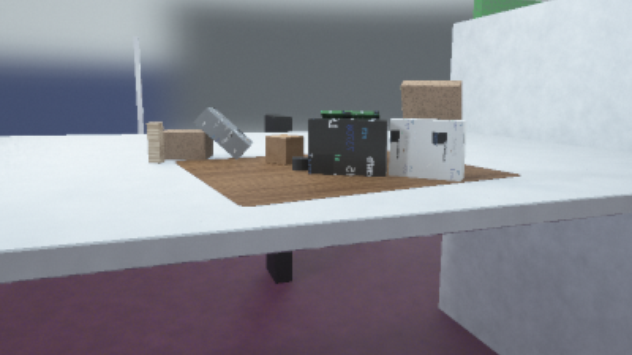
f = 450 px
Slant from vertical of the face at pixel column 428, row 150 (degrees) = 0
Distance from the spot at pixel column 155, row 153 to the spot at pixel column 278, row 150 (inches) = 9.1
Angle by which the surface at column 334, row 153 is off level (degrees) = 90
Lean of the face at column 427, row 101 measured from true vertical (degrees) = 23
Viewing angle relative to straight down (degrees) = 80
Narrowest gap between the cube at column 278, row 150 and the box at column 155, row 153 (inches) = 7.6
